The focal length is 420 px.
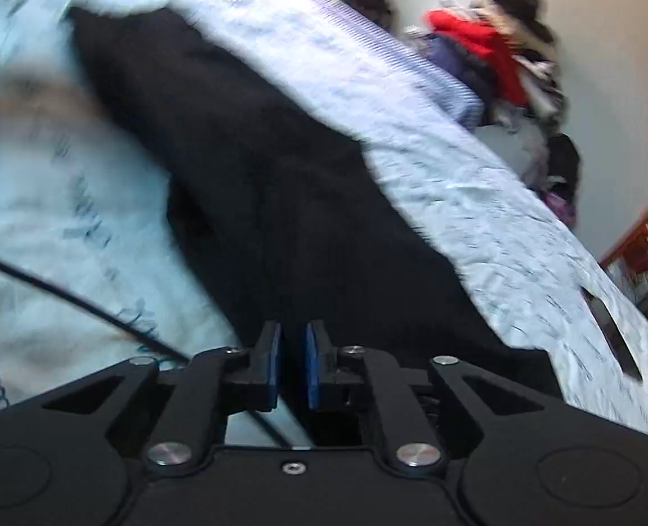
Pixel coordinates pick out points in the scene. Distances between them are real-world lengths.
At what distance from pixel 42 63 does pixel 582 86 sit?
2691mm

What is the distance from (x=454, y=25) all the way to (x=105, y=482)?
239.0cm

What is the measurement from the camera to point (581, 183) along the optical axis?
2.18 m

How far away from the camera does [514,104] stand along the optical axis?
1.98 metres

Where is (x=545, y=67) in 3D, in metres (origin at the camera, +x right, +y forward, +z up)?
(1.210, 1.843, 1.024)

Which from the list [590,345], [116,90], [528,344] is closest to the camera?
[116,90]

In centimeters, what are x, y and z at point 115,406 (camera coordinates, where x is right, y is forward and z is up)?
(-3.7, 6.6, -2.7)

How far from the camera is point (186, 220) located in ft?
0.74

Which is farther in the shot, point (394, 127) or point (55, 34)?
point (394, 127)

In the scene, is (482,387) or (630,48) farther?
(630,48)

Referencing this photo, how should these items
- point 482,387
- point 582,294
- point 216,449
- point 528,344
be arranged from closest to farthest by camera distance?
point 216,449
point 482,387
point 528,344
point 582,294

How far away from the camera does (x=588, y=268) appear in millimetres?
625

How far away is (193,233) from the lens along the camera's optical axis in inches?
8.65

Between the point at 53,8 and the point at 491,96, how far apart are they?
2.06 meters

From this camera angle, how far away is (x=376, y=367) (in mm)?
93

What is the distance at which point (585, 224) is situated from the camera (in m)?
2.21

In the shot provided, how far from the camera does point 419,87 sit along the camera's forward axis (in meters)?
1.16

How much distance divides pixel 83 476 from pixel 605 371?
48.4 centimetres

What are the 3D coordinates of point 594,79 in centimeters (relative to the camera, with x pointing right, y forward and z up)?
(166.2, 195.8, 107.5)

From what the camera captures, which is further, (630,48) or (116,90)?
(630,48)

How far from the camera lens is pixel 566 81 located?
2075 millimetres

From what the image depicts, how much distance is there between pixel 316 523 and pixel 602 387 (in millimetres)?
421

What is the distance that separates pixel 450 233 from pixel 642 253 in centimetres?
399.4
